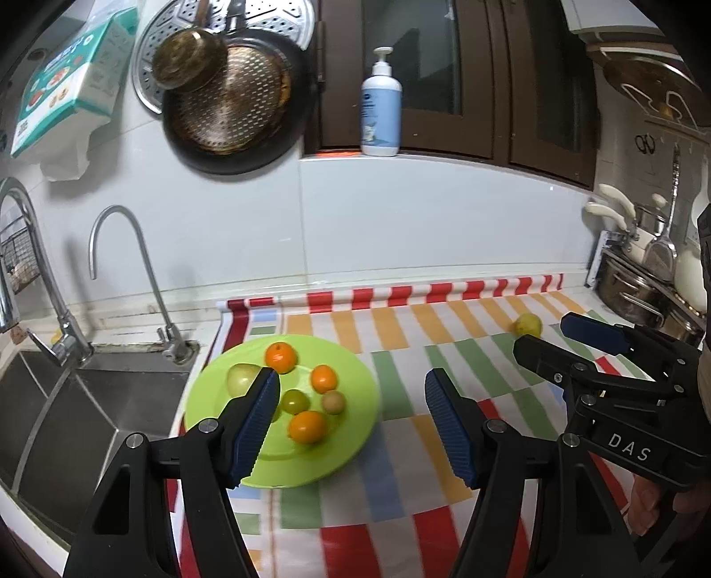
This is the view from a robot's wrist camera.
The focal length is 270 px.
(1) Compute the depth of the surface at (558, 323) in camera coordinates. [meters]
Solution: 0.417m
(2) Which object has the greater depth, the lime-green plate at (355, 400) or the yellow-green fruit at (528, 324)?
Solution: the yellow-green fruit
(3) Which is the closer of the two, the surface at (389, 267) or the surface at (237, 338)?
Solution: the surface at (237, 338)
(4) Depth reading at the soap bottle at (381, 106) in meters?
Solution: 0.325m
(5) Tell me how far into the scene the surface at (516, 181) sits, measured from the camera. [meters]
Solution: 0.403m
